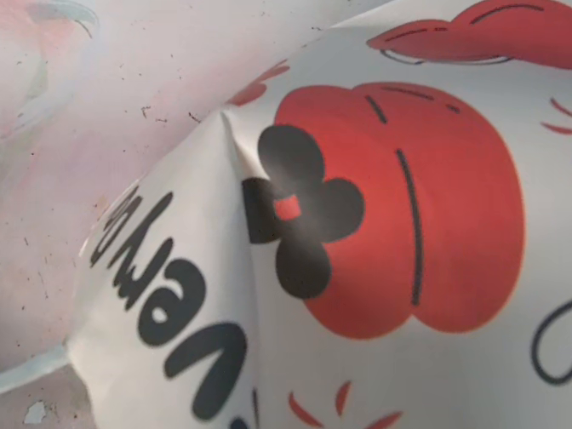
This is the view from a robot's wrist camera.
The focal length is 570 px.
* **camera-to-point x=114, y=99 distance:** 327 mm
* **depth excess of point x=55, y=194 over point x=394, y=317:** 192 mm
* **point x=8, y=121 camera distance:** 332 mm
* **true distance point x=88, y=176 to point x=394, y=317:** 237 mm
* **point x=88, y=176 depth (from camera):** 316 mm
